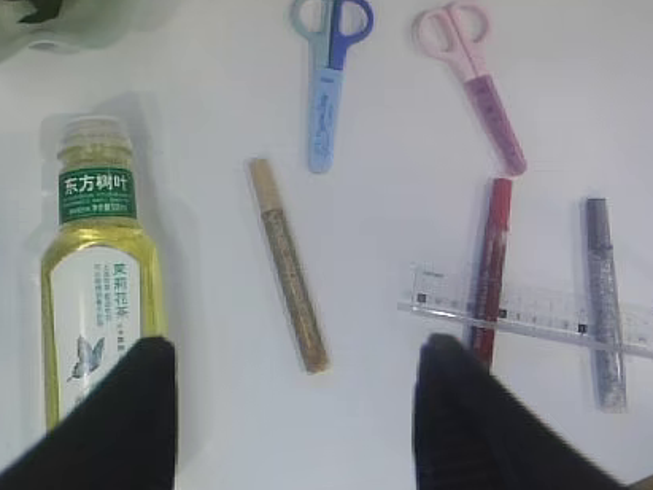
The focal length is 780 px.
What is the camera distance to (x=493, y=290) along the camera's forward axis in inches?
18.80

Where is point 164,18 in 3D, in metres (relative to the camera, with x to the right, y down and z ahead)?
(-0.102, -0.143, 0.480)

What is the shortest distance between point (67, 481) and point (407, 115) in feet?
1.442

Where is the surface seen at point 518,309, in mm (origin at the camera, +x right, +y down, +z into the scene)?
(116, 38, 486)

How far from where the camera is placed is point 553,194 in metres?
0.507

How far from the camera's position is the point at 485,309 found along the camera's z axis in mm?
476

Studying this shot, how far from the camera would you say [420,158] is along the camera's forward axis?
1.627ft

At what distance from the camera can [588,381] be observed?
0.491m

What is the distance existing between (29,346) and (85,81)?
159mm

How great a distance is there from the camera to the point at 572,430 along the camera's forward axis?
0.485 meters

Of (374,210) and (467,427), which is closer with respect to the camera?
(467,427)

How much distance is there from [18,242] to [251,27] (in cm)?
19.5

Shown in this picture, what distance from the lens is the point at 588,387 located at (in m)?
0.491

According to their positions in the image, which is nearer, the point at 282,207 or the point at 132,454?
the point at 132,454

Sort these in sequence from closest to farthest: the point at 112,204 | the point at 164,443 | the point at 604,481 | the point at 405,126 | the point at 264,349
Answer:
the point at 604,481 → the point at 164,443 → the point at 112,204 → the point at 264,349 → the point at 405,126

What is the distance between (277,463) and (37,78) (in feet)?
0.875

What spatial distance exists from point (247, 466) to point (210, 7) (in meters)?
0.279

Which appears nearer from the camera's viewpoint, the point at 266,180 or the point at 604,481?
the point at 604,481

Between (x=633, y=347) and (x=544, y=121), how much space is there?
0.492 feet

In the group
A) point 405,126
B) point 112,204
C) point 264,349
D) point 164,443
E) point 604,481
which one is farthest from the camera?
point 405,126

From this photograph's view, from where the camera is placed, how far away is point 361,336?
47.1 cm

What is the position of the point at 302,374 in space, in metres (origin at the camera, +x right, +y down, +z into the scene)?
(-0.014, 0.075, 0.461)

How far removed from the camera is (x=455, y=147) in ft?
1.644
